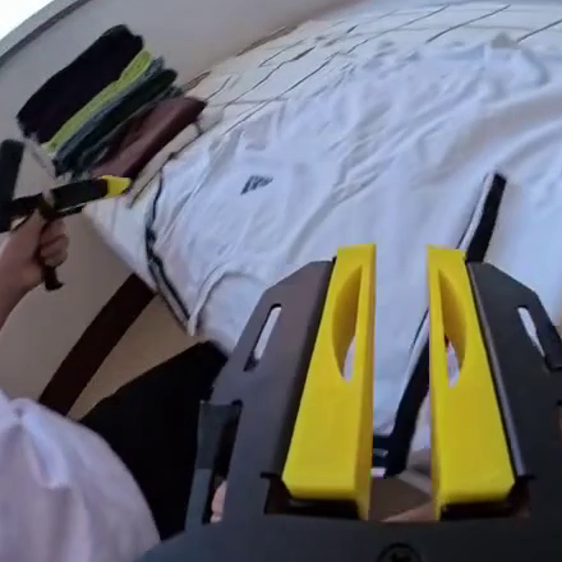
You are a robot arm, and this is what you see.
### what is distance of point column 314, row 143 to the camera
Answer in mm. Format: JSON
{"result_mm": 400}

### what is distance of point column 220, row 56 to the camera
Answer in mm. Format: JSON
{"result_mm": 1246}

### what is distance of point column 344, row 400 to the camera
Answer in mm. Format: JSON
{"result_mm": 72}

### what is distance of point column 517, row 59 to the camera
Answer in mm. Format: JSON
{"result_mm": 371}

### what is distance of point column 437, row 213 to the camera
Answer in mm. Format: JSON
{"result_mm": 245}

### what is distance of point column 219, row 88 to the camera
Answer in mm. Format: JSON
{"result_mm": 894}

